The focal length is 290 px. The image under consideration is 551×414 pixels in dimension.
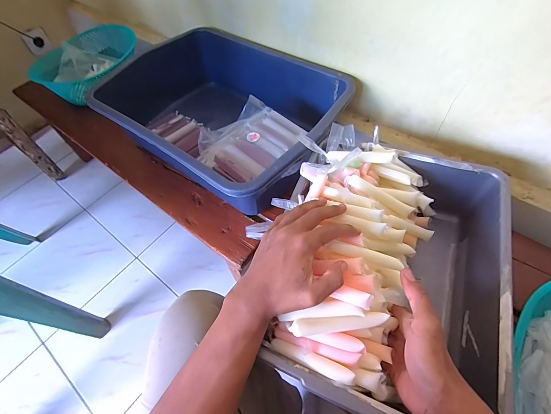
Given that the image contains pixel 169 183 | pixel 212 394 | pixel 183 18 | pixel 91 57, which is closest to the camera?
pixel 212 394

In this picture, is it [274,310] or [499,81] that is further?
[499,81]

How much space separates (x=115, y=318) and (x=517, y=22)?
103.1 cm

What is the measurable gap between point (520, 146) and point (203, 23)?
2.606 ft

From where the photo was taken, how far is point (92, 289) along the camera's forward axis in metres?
0.838

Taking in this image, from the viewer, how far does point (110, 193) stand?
41.17 inches

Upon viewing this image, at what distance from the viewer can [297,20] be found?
0.605 m

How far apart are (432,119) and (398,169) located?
0.176 metres

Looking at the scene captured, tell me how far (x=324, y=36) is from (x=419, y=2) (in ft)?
0.580

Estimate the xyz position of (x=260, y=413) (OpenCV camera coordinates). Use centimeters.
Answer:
(-2.1, 28.5, 40.0)

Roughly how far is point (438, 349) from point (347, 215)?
0.600 feet

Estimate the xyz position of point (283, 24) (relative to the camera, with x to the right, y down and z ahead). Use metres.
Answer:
(0.017, -0.402, 0.638)

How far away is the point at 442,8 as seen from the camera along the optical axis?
0.452 meters

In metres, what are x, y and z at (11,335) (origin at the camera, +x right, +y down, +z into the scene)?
(-0.733, 0.356, 0.804)

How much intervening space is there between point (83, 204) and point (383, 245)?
1010mm

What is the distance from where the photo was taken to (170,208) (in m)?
0.627

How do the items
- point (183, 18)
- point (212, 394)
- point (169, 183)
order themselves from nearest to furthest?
point (212, 394) < point (169, 183) < point (183, 18)

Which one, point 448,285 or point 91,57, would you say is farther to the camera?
point 91,57

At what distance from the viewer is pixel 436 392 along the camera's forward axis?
0.275 meters

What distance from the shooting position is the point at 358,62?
1.905 feet

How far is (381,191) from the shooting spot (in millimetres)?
441

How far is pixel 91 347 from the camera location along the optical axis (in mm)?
749

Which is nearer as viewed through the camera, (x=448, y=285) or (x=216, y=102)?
(x=448, y=285)
